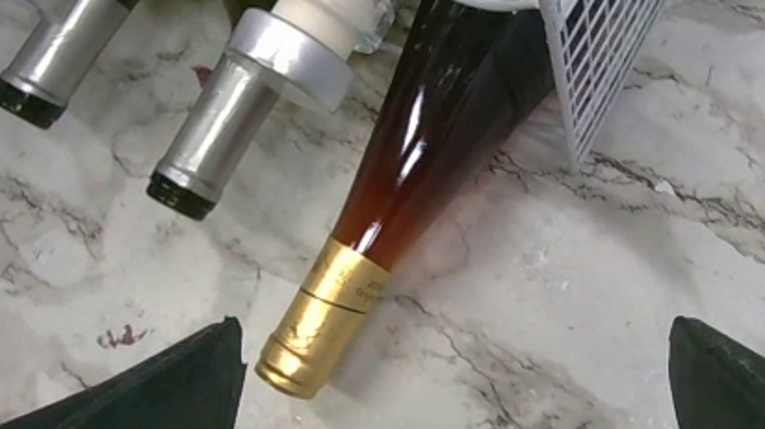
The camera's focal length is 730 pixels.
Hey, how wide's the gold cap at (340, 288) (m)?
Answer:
About 0.027 m
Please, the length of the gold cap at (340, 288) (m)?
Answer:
About 0.061 m
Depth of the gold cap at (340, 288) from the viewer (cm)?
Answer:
About 28.7 cm
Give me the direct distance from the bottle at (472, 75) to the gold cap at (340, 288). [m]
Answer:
About 0.098 m
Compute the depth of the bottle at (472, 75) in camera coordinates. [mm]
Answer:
About 285 mm
